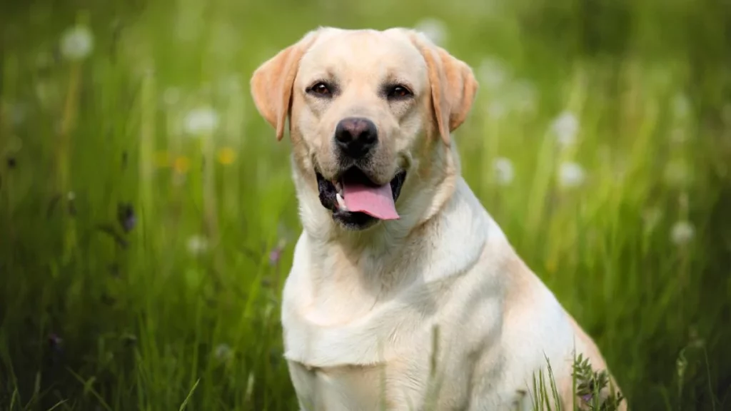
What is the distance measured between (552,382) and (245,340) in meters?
1.56

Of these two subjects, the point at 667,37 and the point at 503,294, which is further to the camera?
the point at 667,37

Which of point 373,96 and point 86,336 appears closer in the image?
point 373,96

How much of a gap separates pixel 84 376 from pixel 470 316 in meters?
1.67

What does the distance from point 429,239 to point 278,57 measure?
2.98 feet

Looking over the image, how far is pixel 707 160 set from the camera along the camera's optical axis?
6250 mm

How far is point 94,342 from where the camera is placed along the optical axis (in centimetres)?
432

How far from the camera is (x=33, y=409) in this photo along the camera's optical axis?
369 centimetres

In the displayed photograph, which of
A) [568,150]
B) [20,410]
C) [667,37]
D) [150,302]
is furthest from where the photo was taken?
[667,37]

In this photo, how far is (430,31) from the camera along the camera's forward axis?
6.95 metres

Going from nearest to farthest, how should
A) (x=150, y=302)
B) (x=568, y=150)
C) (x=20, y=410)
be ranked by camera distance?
(x=20, y=410)
(x=150, y=302)
(x=568, y=150)

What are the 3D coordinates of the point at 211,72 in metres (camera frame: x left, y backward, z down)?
(1.21, -7.81, -1.05)

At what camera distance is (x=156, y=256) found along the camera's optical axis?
193 inches

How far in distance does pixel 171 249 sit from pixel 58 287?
81 cm

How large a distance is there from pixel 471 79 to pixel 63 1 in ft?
24.7

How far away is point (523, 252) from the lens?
17.8 ft

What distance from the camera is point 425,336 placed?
338cm

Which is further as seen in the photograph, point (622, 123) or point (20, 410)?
point (622, 123)

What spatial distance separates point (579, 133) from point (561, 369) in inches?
129

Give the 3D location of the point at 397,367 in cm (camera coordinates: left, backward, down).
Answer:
(-11, -335, 55)

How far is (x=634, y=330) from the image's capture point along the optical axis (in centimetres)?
470

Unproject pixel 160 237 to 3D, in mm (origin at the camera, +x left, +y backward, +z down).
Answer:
(1118, -5422, 174)

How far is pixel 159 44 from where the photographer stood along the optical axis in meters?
9.16
